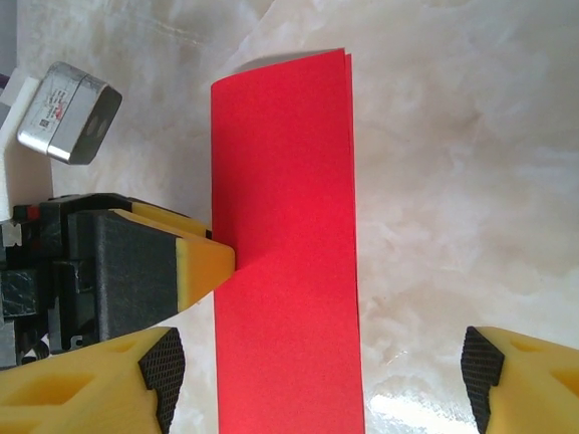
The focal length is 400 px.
(1) How far away from the fingertips is the red paper sheet near (288, 359)?
Solution: 119 mm.
